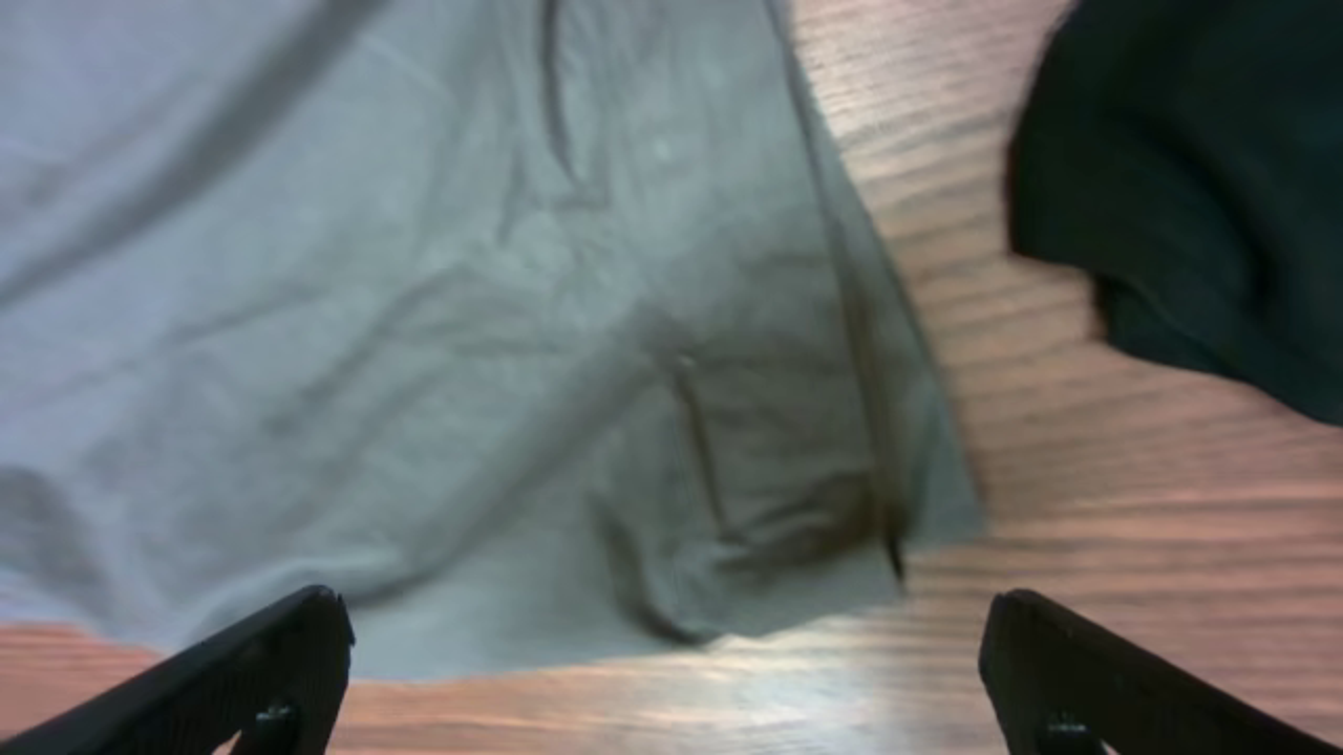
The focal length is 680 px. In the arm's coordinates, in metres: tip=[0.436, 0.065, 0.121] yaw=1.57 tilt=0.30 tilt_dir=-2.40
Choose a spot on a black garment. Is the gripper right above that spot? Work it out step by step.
Black garment: at (1178, 170)
Going straight down, the gripper lands at: (749, 402)
Gap right in the image ≈ 0.105 m
Gap up in the image ≈ 0.069 m
Image right, in the arm's axes = (cos(yaw), sin(yaw)) = (cos(1.57), sin(1.57)) = (0.001, 1.000)
Image up, in the arm's axes = (-sin(yaw), cos(yaw)) = (-1.000, 0.001)
Move = gap right · image right + gap up · image up = 0.105 · (0.001, 1.000) + 0.069 · (-1.000, 0.001) = (-0.069, 0.105) m
Target = tip + move = (0.436, 0.065) + (-0.069, 0.105) = (0.367, 0.170) m
Length of the move = √((-0.069)² + 0.105²) = 0.126 m
Lined up (within 0.02 m)? 0.126 ≥ 0.02, so no
